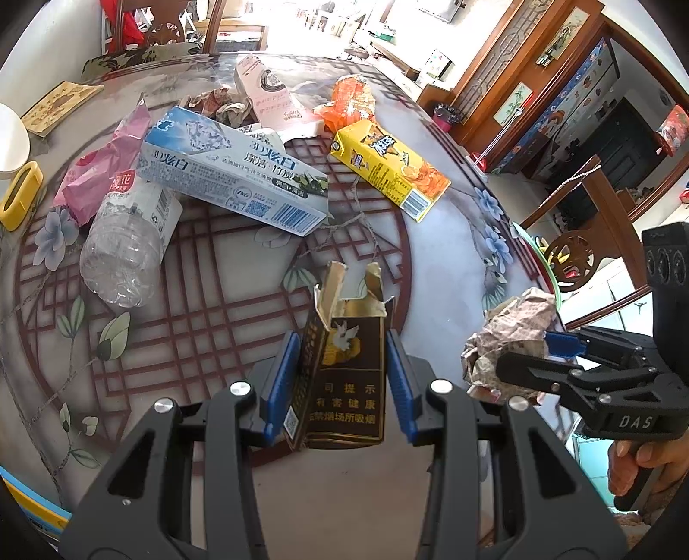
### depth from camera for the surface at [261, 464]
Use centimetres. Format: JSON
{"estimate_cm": 13.8}

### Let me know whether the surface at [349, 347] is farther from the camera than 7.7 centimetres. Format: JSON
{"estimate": true}

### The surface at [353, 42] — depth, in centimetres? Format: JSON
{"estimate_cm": 254.1}

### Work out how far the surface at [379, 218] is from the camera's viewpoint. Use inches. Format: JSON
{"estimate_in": 10.5}

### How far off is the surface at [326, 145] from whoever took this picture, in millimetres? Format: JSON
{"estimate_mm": 294}

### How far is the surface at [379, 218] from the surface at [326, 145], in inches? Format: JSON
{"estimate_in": 4.7}

